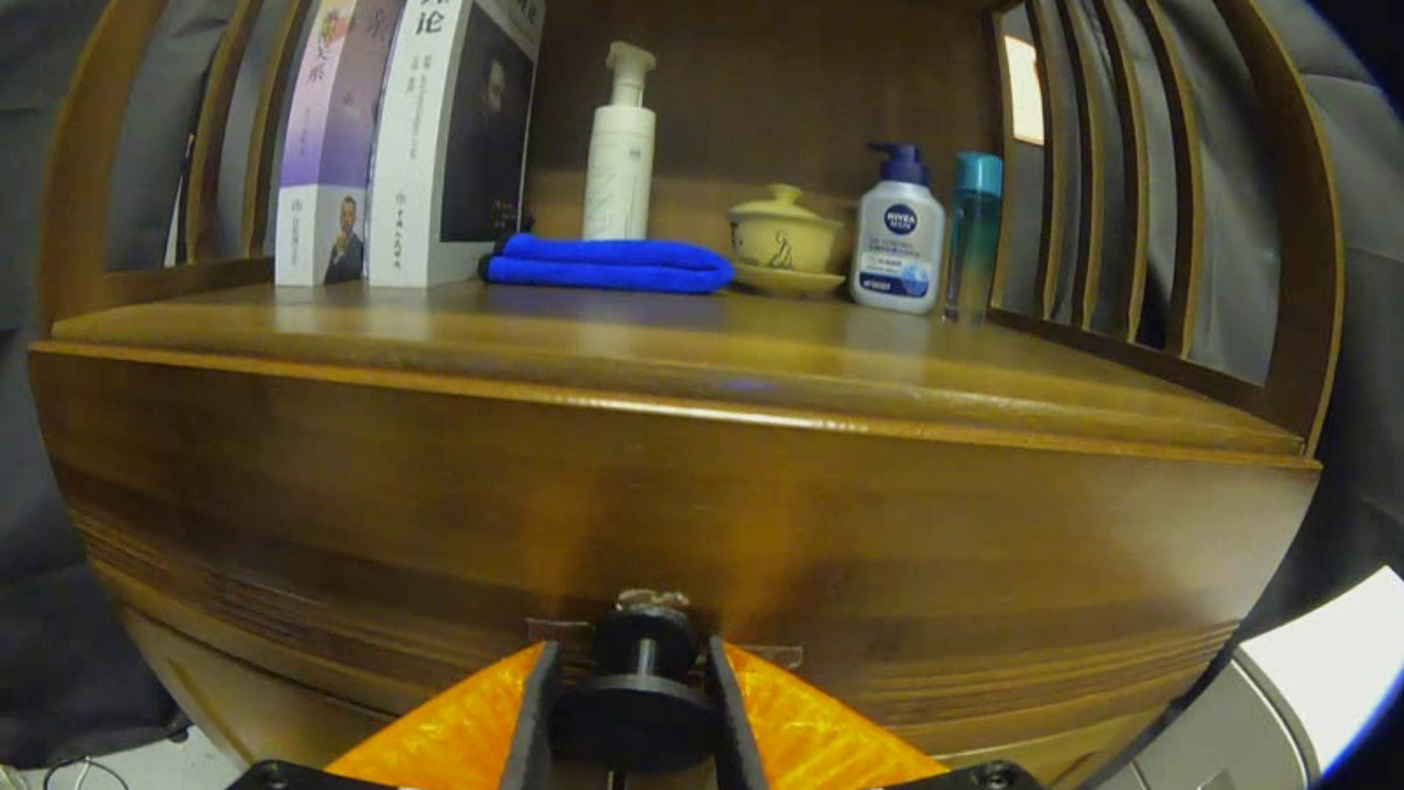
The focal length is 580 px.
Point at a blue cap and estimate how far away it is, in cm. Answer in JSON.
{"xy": [978, 167], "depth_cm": 30.3}
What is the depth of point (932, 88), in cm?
36.9
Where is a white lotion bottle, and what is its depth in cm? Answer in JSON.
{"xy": [901, 215], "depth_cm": 33.9}
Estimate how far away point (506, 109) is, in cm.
32.7
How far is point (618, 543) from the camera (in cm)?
13.7
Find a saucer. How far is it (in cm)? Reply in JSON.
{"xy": [776, 281], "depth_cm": 34.7}
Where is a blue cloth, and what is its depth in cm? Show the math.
Pixel: (557, 264)
Endpoints: (491, 257), (731, 269)
Size in pixels = √((731 - 491)² + (269 - 257)²) = 240 px
True size ≈ 13.5 cm
Distance from the camera = focal length × true size / size in pixels = 580 × 13.5 / 240 = 32.6 cm
